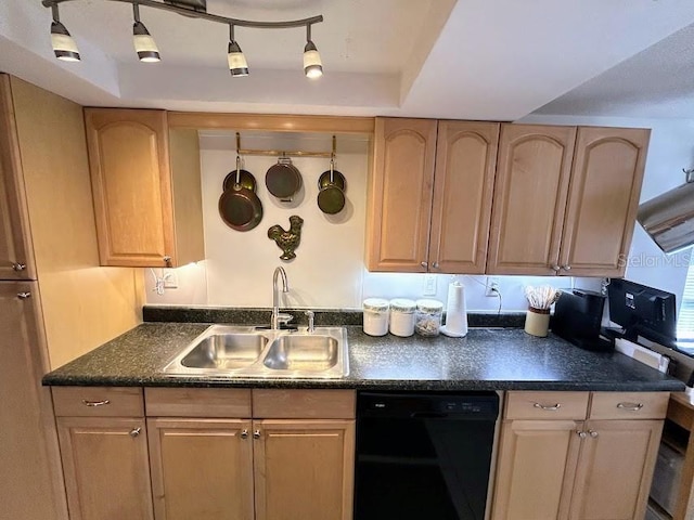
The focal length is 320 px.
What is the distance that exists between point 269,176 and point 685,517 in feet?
8.17

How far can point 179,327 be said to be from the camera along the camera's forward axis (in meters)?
1.89

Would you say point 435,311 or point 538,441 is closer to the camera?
point 538,441

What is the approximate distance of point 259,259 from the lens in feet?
6.35

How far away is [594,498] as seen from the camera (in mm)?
1491

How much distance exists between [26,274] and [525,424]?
215 centimetres

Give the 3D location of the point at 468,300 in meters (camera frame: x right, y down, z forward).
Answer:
(0.76, 0.25, 2.00)

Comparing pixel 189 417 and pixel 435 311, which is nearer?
pixel 189 417

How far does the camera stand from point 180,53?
130cm

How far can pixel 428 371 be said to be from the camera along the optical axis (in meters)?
1.45

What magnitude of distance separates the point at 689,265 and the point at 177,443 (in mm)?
2940

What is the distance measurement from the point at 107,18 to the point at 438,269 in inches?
65.3

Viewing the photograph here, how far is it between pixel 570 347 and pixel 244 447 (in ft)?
5.69

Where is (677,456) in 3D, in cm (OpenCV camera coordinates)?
(150, 89, 146)

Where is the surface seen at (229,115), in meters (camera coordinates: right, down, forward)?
(-0.57, -0.70, 1.55)

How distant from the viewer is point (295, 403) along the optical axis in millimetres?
1392

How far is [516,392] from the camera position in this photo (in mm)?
1407

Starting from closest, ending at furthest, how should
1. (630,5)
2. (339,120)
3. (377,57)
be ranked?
(630,5)
(377,57)
(339,120)

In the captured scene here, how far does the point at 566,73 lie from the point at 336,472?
5.90ft

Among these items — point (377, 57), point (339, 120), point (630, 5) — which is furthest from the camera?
point (339, 120)

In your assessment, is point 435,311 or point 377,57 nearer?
point 377,57

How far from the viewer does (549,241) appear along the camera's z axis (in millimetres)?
1672

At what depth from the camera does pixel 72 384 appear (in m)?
1.32
